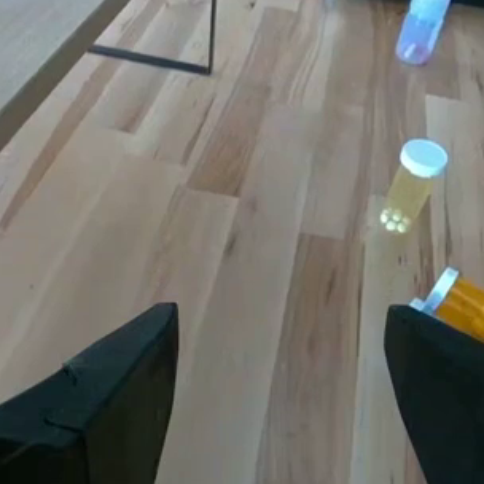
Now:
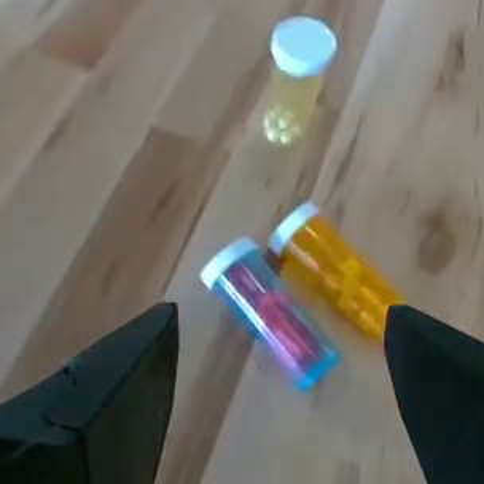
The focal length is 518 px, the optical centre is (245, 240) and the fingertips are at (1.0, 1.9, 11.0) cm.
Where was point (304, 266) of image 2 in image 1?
[457, 313]
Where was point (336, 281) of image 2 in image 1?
[481, 321]
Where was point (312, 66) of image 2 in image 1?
[437, 168]
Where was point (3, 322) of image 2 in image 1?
[244, 387]
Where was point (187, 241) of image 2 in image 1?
[359, 310]
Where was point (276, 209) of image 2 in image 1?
[413, 278]
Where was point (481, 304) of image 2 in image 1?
out of view
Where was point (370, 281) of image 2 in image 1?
out of view
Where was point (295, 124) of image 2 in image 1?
[405, 217]
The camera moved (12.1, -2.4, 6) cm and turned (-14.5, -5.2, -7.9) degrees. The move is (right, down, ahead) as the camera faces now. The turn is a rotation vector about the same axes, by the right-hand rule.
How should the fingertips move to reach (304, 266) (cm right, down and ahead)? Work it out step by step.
In image 1: (457, 313)
Lens distortion: small
With the camera's turn undone = (457, 313) rotated by (14.5, 5.2, 7.9) degrees = (508, 215)
Parallax in x = 508 - 304 = 204 px
Pixels from centre = 508 - 245 = 263 px
Depth = (focal length * move right - pixels from centre * move ahead) / parallax = (518 * 12.1 - 263 * 6) / 204 = (6267.8 - 1578) / 204 = 4689.8 / 204 = 23.0 cm
Right of the camera = (x - centre x) * depth / focal length = (304 - 245) * 23.0 / 518 = 2.6 cm
Down from the camera = (y - centre y) * depth / focal length = (266 - 240) * 23.0 / 518 = 1.2 cm
Offset = (right, down, depth) - fingertips = (2.6, 1.2, 23.0) - (1.0, 1.9, 11.0) = (1.6, -0.7, 12.0) cm
Would closing now pinch that exact spot? no
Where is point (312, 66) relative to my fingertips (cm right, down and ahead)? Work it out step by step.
In image 1: (437, 168)
Lens distortion: small
With the camera's turn undone = (437, 168) rotated by (14.5, 5.2, 7.9) degrees = (526, 55)
Parallax in x = 526 - 312 = 214 px
Pixels from centre = 526 - 245 = 281 px
Depth = (focal length * move right - pixels from centre * move ahead) / parallax = (518 * 12.1 - 281 * 6) / 214 = (6267.8 - 1686) / 214 = 4581.8 / 214 = 21.4 cm
Right of the camera = (x - centre x) * depth / focal length = (312 - 245) * 21.4 / 518 = 2.8 cm
Down from the camera = (y - centre y) * depth / focal length = (66 - 240) * 21.4 / 518 = -7.2 cm
Offset = (right, down, depth) - fingertips = (2.8, -7.2, 21.4) - (1.0, 1.9, 11.0) = (1.8, -9.1, 10.4) cm
Would closing now pinch that exact spot? no
